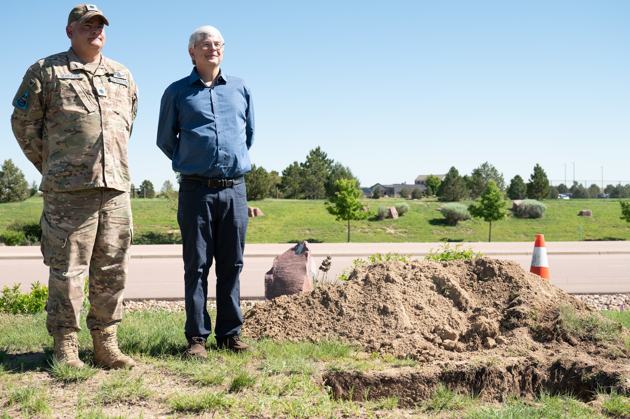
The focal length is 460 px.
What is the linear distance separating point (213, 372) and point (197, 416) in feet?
1.76

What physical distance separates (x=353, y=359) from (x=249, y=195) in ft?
122

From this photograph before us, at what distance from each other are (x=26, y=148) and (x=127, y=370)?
1.83 metres

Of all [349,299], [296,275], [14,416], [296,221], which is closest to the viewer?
[14,416]

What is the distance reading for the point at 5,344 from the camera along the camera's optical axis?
162 inches

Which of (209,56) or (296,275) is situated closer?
(209,56)

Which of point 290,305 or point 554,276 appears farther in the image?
point 554,276

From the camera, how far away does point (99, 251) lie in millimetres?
3484

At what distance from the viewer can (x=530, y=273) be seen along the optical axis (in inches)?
201

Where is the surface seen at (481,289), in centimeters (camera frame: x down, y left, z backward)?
(83, -174, -480)

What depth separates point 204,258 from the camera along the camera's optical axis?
12.4 feet

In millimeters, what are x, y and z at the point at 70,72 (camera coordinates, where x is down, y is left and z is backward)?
(-1007, 1796, -3410)

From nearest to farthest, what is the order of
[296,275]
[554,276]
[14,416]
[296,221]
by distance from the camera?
1. [14,416]
2. [296,275]
3. [554,276]
4. [296,221]

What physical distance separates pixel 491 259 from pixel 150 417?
3900 millimetres

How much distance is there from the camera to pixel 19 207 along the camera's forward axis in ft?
104

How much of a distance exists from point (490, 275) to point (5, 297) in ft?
19.1

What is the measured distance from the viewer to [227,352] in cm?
385

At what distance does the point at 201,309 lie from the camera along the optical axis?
3839mm

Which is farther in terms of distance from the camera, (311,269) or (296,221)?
(296,221)

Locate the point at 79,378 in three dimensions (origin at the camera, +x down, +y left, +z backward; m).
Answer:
(1.17, 1.63, -3.24)

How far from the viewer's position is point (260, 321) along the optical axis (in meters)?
4.55

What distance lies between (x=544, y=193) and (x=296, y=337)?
40.6 m

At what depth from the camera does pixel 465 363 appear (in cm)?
358
